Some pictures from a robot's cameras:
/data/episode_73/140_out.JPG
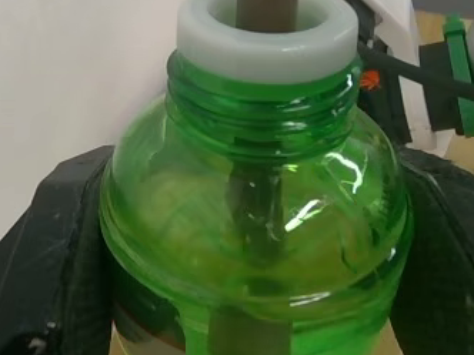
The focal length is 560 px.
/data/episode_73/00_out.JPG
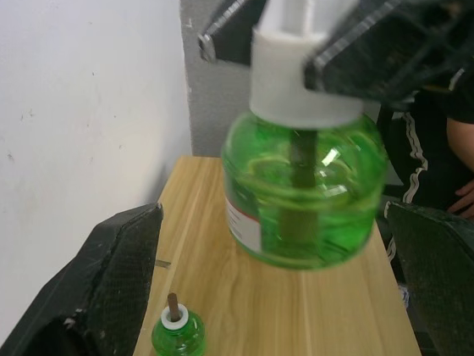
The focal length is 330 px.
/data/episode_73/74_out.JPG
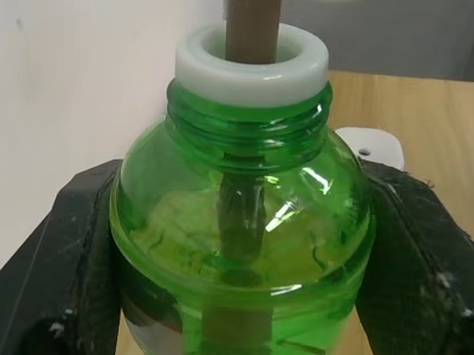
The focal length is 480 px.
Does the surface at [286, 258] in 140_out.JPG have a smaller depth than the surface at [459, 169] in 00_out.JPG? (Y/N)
Y

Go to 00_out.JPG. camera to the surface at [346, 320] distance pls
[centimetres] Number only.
31.1

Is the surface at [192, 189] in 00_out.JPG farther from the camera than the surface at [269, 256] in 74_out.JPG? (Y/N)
Y

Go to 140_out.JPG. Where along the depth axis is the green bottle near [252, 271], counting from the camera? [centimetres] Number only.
6.9

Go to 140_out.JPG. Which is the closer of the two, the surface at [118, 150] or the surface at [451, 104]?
surface at [118, 150]

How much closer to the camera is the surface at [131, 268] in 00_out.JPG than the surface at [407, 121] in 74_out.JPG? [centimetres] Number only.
38.4

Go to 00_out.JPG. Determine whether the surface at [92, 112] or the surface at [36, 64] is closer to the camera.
surface at [36, 64]

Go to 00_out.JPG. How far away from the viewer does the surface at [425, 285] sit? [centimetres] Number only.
8.0

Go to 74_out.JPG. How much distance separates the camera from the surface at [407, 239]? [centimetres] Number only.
7.0

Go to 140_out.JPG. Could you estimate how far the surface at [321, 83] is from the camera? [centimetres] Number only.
6.4

